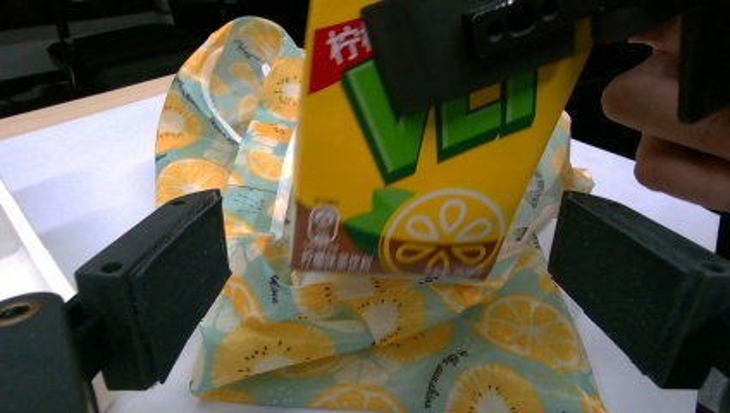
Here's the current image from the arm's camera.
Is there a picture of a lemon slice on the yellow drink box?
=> Yes, there is.
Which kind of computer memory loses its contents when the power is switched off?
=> RAM (volatile memory)
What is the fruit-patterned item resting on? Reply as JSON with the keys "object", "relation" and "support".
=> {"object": "fruit-patterned bag", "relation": "on", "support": "white table"}
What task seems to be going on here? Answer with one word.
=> Packing
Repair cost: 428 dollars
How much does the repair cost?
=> 428 dollars
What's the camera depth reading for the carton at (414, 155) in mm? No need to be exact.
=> 82
